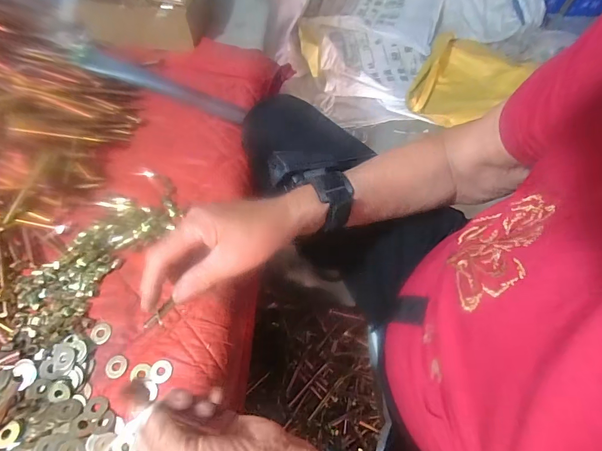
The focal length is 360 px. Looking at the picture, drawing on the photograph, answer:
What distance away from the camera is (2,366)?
359 mm

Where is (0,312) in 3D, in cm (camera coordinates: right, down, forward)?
(-32.9, 9.5, 39.0)

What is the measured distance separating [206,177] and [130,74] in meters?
0.178

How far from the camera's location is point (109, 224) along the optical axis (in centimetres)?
44.6

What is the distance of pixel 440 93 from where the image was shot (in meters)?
1.093

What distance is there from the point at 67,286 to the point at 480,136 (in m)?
0.462

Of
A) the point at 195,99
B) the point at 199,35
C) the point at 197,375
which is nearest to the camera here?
the point at 197,375

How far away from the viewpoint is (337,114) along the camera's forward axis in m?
1.151

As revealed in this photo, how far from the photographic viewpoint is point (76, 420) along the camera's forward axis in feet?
1.117

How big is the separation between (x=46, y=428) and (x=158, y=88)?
421 mm

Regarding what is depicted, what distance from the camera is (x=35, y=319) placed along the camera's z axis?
0.389m

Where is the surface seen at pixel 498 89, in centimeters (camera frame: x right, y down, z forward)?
(61.3, -42.4, 110.5)

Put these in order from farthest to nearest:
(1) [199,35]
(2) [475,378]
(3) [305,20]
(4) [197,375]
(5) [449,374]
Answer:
(3) [305,20]
(1) [199,35]
(4) [197,375]
(5) [449,374]
(2) [475,378]

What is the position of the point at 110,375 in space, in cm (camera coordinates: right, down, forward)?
(-19.5, 15.4, 36.4)

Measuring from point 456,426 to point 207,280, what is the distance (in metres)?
0.232

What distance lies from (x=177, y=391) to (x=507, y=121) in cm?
34.2

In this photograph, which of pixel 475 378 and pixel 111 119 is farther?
pixel 111 119

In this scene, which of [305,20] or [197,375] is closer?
[197,375]

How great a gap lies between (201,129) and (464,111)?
887 mm

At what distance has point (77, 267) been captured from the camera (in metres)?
0.415

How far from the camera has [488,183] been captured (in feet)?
1.145

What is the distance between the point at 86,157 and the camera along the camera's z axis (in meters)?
0.492

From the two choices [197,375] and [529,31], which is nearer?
[197,375]
